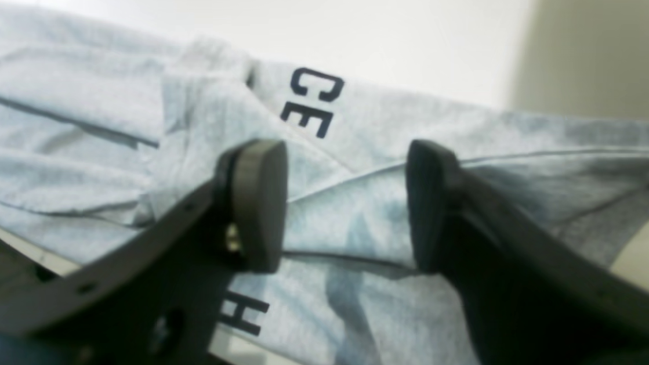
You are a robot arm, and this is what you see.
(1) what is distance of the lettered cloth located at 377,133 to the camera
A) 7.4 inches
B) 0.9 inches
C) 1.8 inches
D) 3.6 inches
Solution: A) 7.4 inches
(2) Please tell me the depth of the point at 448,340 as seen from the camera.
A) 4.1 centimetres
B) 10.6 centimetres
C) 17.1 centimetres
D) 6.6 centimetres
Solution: C) 17.1 centimetres
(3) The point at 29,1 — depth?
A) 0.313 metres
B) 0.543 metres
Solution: A) 0.313 metres
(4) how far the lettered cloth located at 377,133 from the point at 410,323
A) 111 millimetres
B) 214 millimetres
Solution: A) 111 millimetres
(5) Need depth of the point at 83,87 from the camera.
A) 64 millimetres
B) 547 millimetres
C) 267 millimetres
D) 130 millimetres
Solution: C) 267 millimetres
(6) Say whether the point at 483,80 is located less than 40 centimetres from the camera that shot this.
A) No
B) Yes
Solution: B) Yes
